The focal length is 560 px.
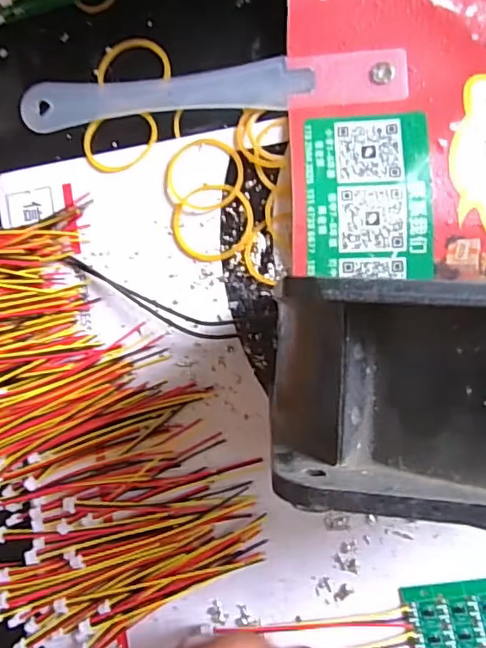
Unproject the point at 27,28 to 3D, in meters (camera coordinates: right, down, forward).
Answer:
(-0.094, -0.130, 0.227)

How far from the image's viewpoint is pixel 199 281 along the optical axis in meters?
0.218

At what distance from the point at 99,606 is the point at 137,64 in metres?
0.216

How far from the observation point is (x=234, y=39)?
0.223 meters

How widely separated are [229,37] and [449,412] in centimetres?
18.3

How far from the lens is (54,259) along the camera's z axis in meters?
0.218

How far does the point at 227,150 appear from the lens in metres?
0.218

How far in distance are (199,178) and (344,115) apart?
6.0cm

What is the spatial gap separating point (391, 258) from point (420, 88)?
0.066m

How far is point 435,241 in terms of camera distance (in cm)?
21.1

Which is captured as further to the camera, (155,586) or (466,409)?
(155,586)

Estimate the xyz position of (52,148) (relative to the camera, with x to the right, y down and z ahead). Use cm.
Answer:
(-8.1, -7.5, 22.5)

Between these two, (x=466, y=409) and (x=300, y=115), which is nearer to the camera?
(x=466, y=409)

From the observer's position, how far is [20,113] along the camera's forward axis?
0.735ft

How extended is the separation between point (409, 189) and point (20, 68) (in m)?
0.170

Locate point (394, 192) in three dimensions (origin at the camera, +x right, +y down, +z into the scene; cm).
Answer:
(5.4, -4.9, 21.1)

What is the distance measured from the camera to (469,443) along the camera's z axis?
103 millimetres

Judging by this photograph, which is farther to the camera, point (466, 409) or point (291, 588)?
point (291, 588)

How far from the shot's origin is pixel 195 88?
8.64 inches

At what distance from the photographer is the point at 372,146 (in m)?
0.213

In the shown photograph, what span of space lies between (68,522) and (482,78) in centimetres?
22.8
